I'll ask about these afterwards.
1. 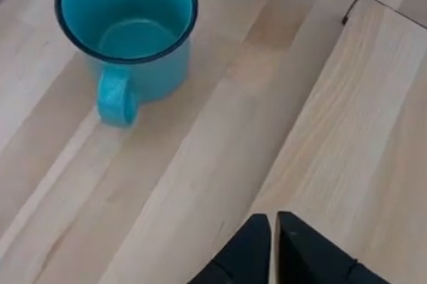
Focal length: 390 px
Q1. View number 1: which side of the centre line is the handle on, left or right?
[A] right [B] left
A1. [B]

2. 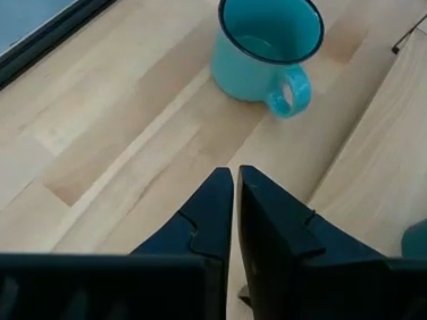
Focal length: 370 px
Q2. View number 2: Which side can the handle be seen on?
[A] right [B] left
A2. [A]

